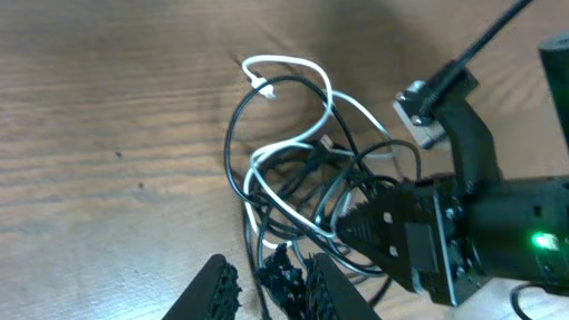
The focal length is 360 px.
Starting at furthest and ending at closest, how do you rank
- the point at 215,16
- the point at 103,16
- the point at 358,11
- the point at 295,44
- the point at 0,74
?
1. the point at 358,11
2. the point at 295,44
3. the point at 215,16
4. the point at 103,16
5. the point at 0,74

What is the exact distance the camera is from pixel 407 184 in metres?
0.223

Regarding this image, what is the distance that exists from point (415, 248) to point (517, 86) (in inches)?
16.56

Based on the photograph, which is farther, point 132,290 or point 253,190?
point 253,190

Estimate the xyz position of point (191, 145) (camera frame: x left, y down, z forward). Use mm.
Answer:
(81, -13, 312)

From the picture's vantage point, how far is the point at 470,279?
20.5 centimetres

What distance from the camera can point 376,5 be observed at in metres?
0.421

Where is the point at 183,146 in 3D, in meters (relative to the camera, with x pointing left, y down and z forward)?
(0.087, -0.012, 0.309)

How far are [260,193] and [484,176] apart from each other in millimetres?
174

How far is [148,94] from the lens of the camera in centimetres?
30.2

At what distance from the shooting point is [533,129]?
51.2cm

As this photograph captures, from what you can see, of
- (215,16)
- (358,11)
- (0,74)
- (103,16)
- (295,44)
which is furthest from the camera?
(358,11)

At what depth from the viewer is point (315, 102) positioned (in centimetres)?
37.0

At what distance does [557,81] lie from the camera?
0.478 feet

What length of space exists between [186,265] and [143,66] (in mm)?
173

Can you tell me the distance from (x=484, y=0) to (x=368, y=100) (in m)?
0.268

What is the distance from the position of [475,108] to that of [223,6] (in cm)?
33.9

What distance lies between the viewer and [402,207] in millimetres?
215

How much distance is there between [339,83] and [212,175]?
0.169 m

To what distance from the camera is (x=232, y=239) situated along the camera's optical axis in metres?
0.318

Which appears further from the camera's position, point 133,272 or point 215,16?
point 215,16

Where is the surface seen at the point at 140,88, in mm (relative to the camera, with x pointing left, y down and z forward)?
(122, -60, 299)

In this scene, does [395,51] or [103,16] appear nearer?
[103,16]
